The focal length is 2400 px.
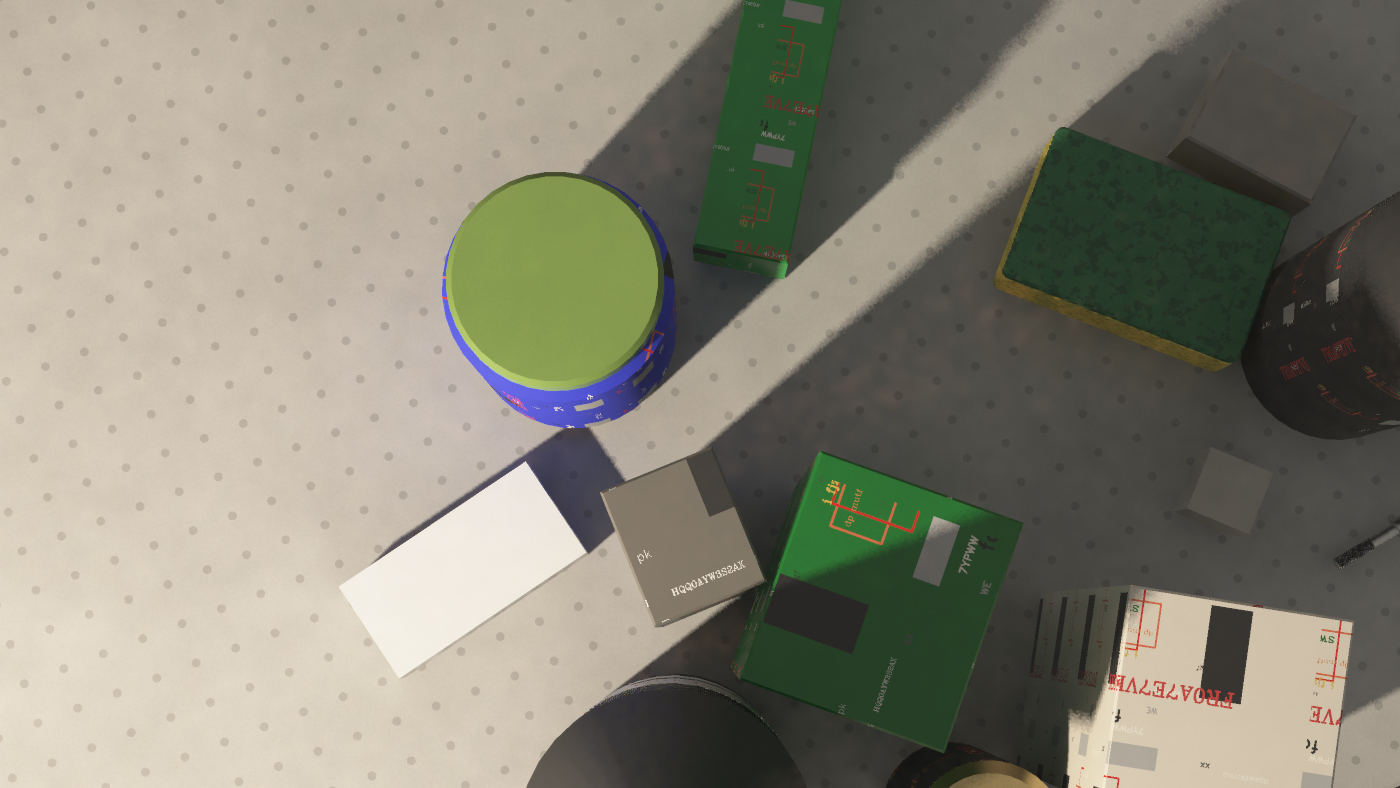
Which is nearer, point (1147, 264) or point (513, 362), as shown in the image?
point (513, 362)

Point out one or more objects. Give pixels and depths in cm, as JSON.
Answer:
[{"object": "box", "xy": [683, 537], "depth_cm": 74.4}, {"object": "bolt", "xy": [1369, 544], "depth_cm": 93.7}]

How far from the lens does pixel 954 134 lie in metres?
0.958

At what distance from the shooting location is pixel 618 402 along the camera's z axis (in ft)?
2.906

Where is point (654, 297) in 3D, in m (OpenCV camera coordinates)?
(-0.015, -0.033, 0.814)

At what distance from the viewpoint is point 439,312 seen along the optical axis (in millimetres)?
951

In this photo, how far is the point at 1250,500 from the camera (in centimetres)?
91.9

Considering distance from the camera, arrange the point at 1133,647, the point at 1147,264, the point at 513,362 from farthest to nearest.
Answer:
the point at 1147,264 → the point at 513,362 → the point at 1133,647

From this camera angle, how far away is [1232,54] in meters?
0.920

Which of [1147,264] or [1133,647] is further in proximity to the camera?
[1147,264]

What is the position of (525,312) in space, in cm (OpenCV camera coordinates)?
(-5.9, -2.8, 81.3)

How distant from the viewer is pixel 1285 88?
3.015ft

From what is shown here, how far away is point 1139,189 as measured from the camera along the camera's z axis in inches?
36.17

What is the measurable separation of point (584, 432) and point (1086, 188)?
0.710 feet

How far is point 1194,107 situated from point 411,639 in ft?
1.214

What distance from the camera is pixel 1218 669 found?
74.2 cm

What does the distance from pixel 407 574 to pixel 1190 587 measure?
0.305 metres

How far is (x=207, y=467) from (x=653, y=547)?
270 mm
